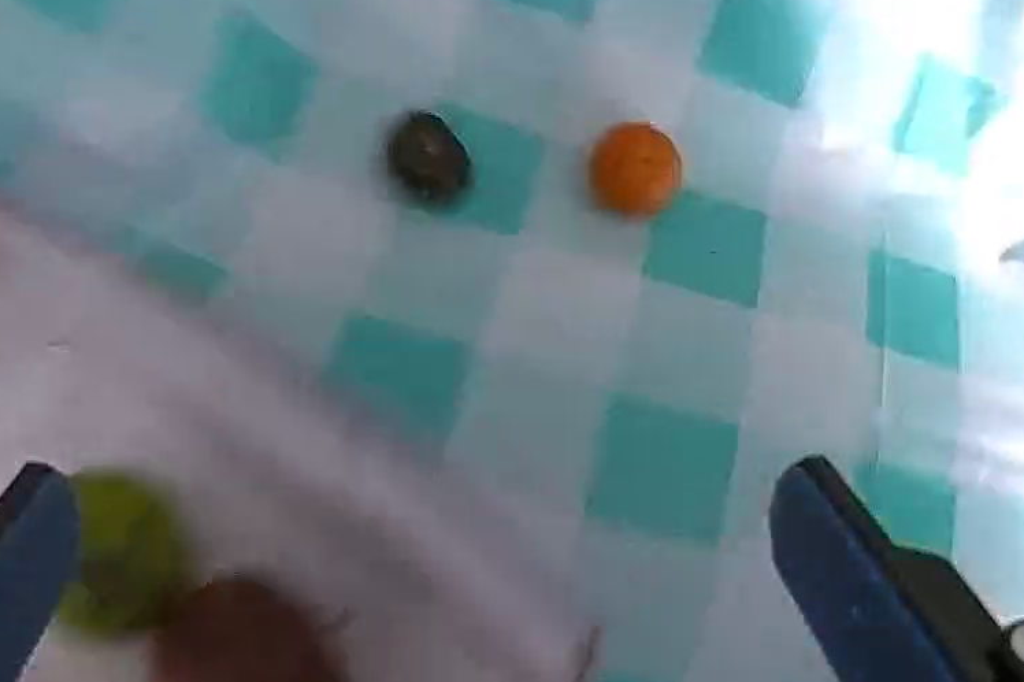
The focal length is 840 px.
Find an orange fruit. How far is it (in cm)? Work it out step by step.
Location: (634, 166)
Edge pixels: (586, 171), (683, 171)
Apparent size = 683 - 586 = 97 px
Actual size ≈ 4.6 cm
Distance from the camera = focal length × actual size / apparent size = 840 × 4.6 / 97 = 39.8 cm
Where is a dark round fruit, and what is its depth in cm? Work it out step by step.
Location: (429, 156)
Edge pixels: (396, 123), (458, 201)
Apparent size = √((458 - 396)² + (201 - 123)²) = 100 px
Actual size ≈ 4.5 cm
Distance from the camera = focal length × actual size / apparent size = 840 × 4.5 / 100 = 37.8 cm
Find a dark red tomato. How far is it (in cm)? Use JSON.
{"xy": [248, 670], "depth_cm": 23.0}
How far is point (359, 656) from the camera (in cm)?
27.9
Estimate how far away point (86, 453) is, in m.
0.313
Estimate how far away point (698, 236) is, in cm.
38.2
